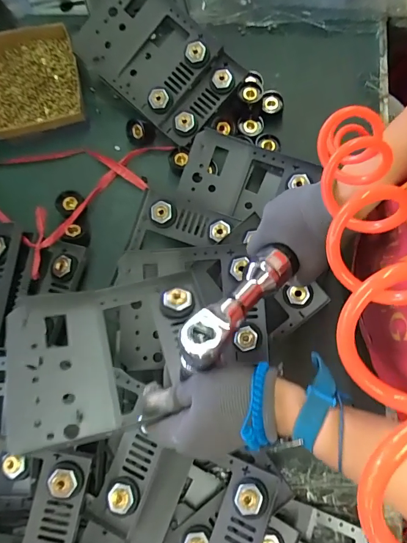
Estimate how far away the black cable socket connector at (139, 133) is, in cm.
59.5
